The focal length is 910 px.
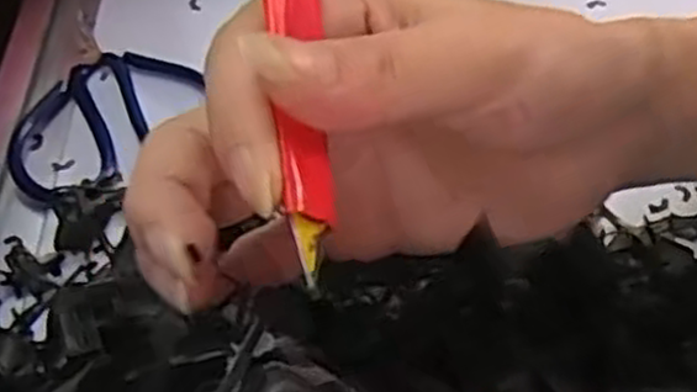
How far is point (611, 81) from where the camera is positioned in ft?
0.68

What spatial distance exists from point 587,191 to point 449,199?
35 millimetres

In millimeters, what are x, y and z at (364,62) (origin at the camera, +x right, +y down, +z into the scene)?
(3, -25, 171)

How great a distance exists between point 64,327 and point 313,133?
16.5 cm

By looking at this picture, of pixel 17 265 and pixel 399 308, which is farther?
pixel 17 265

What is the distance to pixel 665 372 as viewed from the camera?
265mm

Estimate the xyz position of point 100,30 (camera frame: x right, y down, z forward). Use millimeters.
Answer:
(-115, -78, 437)

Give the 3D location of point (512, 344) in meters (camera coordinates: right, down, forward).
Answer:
(0.047, 0.042, 0.260)

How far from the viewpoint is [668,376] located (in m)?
0.26

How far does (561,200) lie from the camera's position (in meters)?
0.23

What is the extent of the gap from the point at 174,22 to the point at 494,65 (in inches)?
11.50

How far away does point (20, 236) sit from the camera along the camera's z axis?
0.38m

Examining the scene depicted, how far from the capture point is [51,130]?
16.01 inches

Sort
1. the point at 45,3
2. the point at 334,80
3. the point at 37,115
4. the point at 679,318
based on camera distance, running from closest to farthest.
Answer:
the point at 334,80 < the point at 679,318 < the point at 37,115 < the point at 45,3

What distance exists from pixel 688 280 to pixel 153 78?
0.25m

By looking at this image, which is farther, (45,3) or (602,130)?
(45,3)

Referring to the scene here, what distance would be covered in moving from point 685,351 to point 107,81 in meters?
0.28

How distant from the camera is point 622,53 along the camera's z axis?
0.21 metres

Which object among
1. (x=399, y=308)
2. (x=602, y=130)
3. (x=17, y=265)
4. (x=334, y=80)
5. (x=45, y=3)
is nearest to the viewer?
(x=334, y=80)

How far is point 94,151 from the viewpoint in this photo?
1.286 feet

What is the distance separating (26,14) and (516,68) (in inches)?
13.34

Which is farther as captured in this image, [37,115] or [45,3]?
[45,3]

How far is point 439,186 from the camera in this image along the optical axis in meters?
0.23
